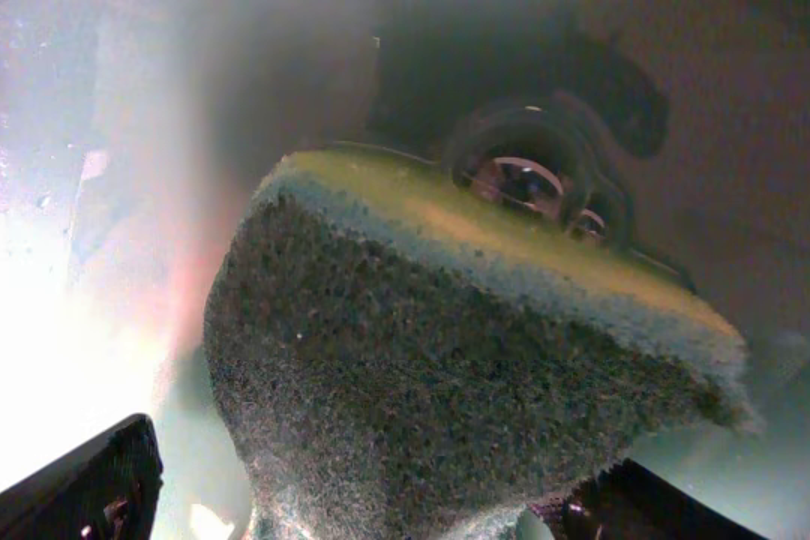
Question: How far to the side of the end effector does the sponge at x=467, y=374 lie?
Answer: right by 16 millimeters

